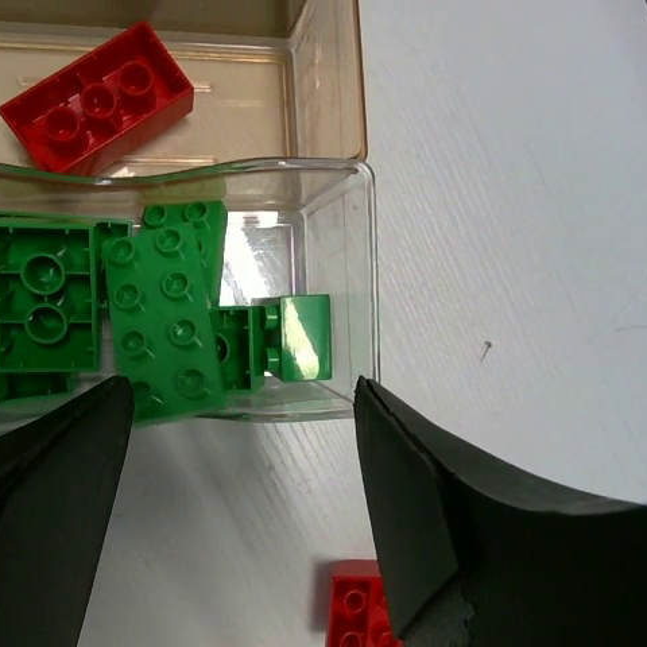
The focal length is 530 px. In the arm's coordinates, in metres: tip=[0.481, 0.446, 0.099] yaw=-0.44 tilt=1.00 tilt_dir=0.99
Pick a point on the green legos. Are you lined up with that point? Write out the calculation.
Green legos: at (144, 325)
Spot straight below the gripper: (228, 388)
Error right in the picture: about -0.027 m
Error up in the picture: about 0.020 m
Picture right, in the arm's axes = (cos(yaw), sin(yaw)) = (cos(-0.44), sin(-0.44)) = (0.905, -0.426)
Picture up, in the arm's axes = (-sin(yaw), cos(yaw)) = (0.426, 0.905)
Move = error right * picture right + error up * picture up = -0.027 * (0.905, -0.426) + 0.020 * (0.426, 0.905) = (-0.016, 0.030) m
Goal = tip + move = (0.481, 0.446) + (-0.016, 0.030) = (0.465, 0.476) m
Distance to move = sqrt((-0.016)^2 + 0.030^2) = 0.034 m
Lined up (within 0.02 m)? 0.034 >= 0.02, so no
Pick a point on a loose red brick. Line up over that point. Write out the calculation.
Loose red brick: at (359, 608)
Spot straight below the gripper: (228, 388)
Error right in the picture: about 0.059 m
Error up in the picture: about -0.087 m
Picture right, in the arm's axes = (cos(yaw), sin(yaw)) = (cos(-0.44), sin(-0.44)) = (0.905, -0.426)
Picture up, in the arm's axes = (-sin(yaw), cos(yaw)) = (0.426, 0.905)
Move = error right * picture right + error up * picture up = 0.059 * (0.905, -0.426) + (-0.087) * (0.426, 0.905) = (0.016, -0.104) m
Goal = tip + move = (0.481, 0.446) + (0.016, -0.104) = (0.497, 0.342) m
Distance to move = sqrt(0.016^2 + (-0.104)^2) = 0.105 m
Lined up before moving (within 0.02 m)? 0.105 >= 0.02, so no
